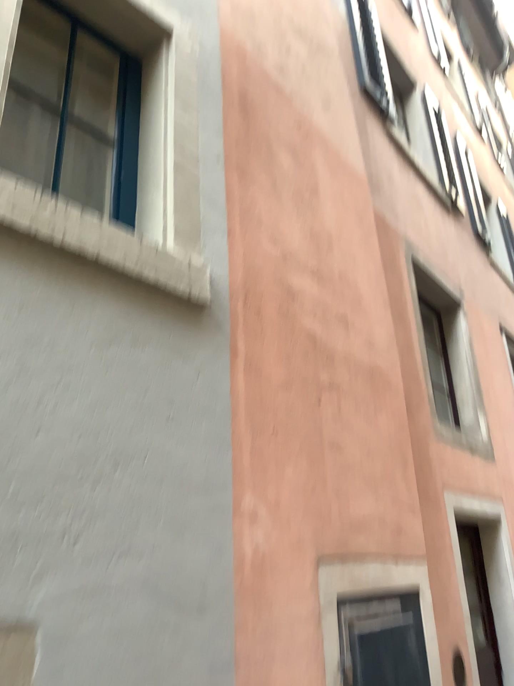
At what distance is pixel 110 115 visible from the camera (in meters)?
2.12

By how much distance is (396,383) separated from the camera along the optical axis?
119 inches

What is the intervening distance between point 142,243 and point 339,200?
5.38 ft

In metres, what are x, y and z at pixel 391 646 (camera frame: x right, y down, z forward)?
(0.51, 1.17, 2.21)

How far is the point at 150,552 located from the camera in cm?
147

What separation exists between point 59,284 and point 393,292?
2.54 m

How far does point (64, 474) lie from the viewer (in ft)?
4.46

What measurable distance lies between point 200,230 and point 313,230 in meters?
0.86

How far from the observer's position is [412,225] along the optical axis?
4539 millimetres

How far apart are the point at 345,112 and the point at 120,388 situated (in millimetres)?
2998

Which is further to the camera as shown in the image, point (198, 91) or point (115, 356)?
point (198, 91)

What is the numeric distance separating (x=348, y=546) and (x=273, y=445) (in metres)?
0.55

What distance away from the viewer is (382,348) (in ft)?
9.75

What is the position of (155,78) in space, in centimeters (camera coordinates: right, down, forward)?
(-39, -101, 221)

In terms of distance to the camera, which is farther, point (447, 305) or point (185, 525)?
point (447, 305)

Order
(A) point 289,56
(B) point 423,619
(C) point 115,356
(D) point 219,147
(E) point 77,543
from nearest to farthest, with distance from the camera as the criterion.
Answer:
1. (E) point 77,543
2. (C) point 115,356
3. (D) point 219,147
4. (B) point 423,619
5. (A) point 289,56

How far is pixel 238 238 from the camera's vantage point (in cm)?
216

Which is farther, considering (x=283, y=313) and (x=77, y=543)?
(x=283, y=313)

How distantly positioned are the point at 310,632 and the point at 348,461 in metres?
0.70

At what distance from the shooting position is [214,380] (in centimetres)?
183

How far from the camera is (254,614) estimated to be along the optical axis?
1678mm

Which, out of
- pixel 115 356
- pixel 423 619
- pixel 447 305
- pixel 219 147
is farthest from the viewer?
pixel 447 305

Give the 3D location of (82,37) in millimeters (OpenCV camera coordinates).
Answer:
(-643, -1114, 2111)
